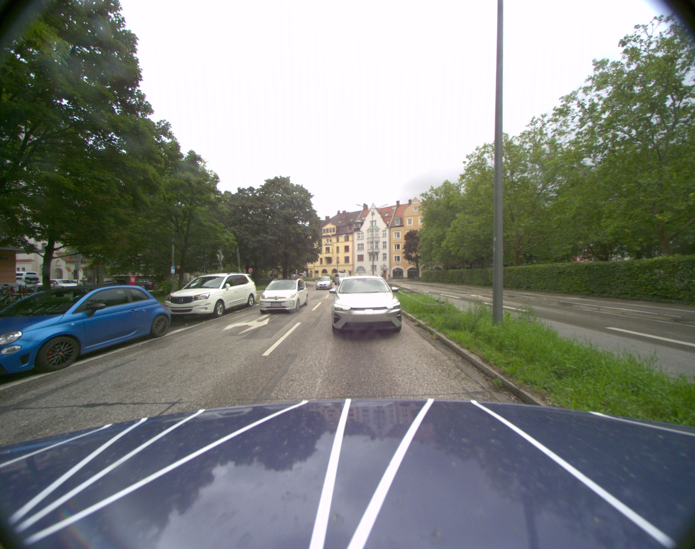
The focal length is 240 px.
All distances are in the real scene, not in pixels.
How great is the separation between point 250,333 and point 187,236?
17.1 meters

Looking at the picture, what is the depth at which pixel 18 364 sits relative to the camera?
3.82 metres

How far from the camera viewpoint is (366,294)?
25.8ft

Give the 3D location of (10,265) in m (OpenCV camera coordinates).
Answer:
(-25.94, -0.92, 18.70)

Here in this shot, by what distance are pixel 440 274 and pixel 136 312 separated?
113ft

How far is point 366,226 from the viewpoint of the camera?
78158 mm

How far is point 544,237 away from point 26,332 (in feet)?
106

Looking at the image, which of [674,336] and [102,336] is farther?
[674,336]

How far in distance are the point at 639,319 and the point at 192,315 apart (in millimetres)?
15713

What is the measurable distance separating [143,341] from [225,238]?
12.2 meters

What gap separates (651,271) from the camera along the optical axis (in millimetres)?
10818

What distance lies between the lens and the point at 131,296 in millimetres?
6108

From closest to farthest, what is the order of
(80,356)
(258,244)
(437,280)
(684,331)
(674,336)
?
1. (80,356)
2. (674,336)
3. (684,331)
4. (258,244)
5. (437,280)

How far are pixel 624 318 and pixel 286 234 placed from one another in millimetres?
36442

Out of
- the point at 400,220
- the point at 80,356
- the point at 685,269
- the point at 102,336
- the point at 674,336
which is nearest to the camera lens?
the point at 80,356

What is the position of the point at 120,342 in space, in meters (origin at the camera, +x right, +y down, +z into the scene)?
(-5.16, 1.48, 5.52)

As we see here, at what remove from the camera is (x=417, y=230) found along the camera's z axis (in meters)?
63.3

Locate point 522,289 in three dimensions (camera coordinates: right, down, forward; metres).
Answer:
(13.57, 0.98, 19.08)

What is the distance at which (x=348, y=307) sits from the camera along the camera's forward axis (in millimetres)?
5840

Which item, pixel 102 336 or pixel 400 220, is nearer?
pixel 102 336

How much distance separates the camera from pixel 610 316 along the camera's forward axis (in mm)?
9262

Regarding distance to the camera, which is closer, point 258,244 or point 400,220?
point 258,244

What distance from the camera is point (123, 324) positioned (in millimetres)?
5579
